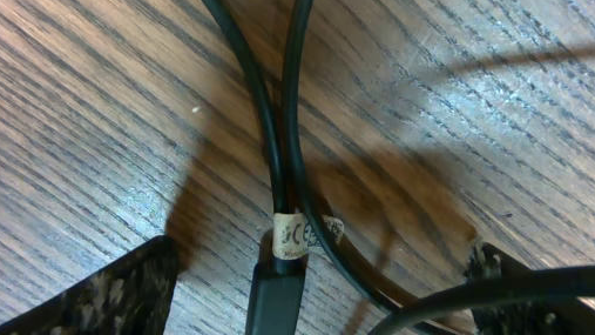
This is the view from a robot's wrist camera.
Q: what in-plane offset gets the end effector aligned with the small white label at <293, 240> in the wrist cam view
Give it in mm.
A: 6 millimetres to the left; 10 millimetres up
